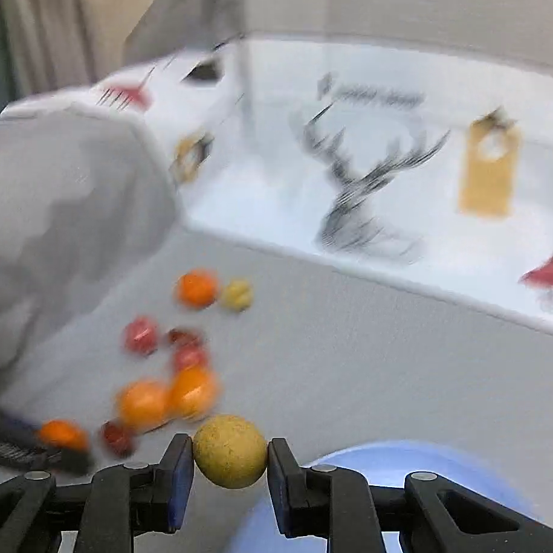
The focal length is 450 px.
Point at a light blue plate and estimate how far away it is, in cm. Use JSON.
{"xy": [257, 546], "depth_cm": 24.9}
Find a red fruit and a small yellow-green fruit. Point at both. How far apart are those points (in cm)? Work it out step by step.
Red fruit: at (142, 330), depth ≈ 38.3 cm
Small yellow-green fruit: at (229, 445), depth ≈ 13.5 cm
Offset across the image ≈ 8.6 cm
Depth offset = 38.3 - 13.5 = 24.8 cm
Distance = sqrt(offset across the image^2 + depth offset^2) = sqrt(8.6^2 + 24.8^2) = 26.2 cm
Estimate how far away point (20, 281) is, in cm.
36.2
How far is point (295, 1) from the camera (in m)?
0.454
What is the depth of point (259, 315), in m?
0.418
